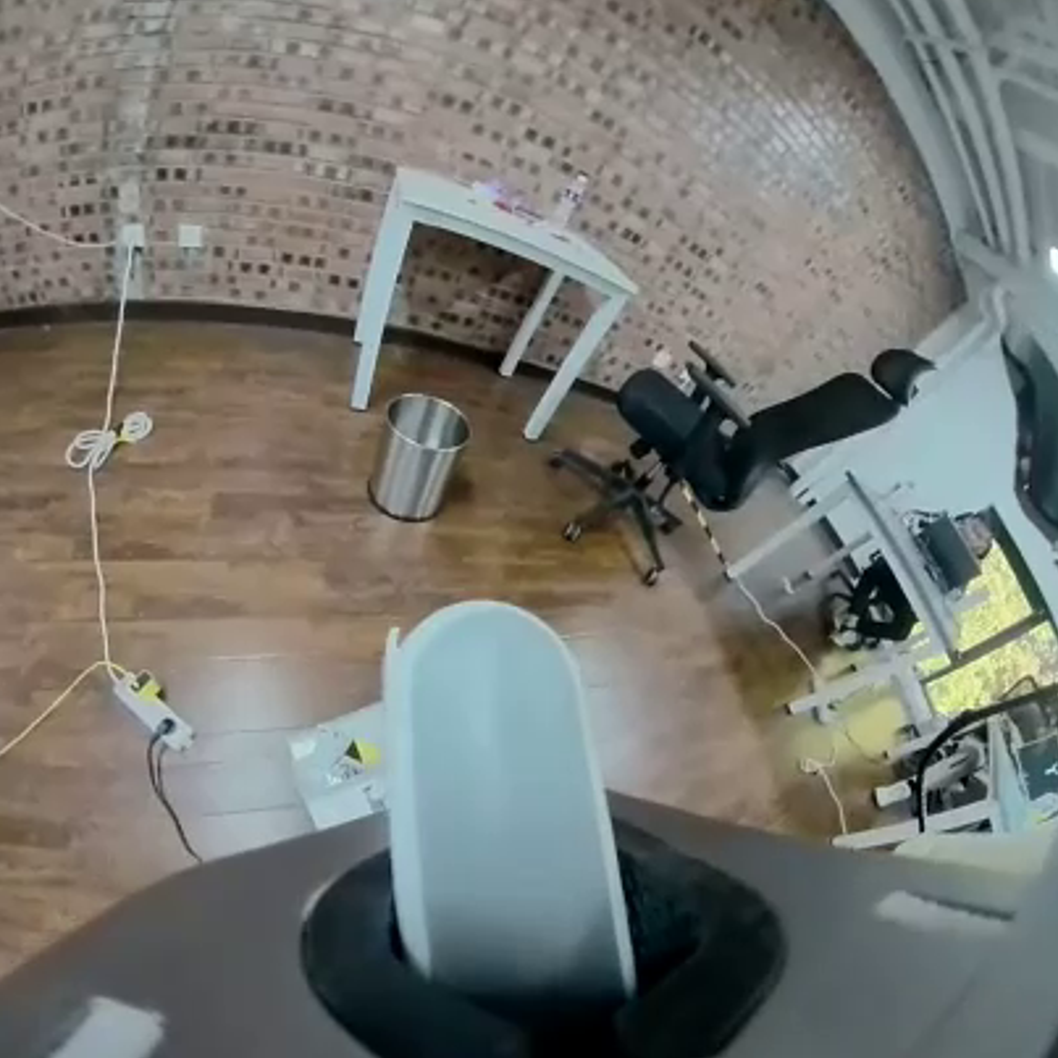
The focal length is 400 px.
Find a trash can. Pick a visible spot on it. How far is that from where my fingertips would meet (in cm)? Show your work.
Where the fingertips would meet: at (551, 773), depth: about 11.0 cm
Trash can: at (423, 455), depth: about 96.8 cm
Ahead = object depth - fingertip depth = 96.8 - 11.0 = 85.8 cm
Right of the fingertips: about -26.5 cm
Down from the fingertips: about -40.1 cm
Straight-line distance = sqrt(ahead^2 + right^2 + down^2) = sqrt(85.8^2 + (-26.5)^2 + (-40.1)^2) = 98.3 cm
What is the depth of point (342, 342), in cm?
147.5
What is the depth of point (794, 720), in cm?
152.7
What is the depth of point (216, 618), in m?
0.781
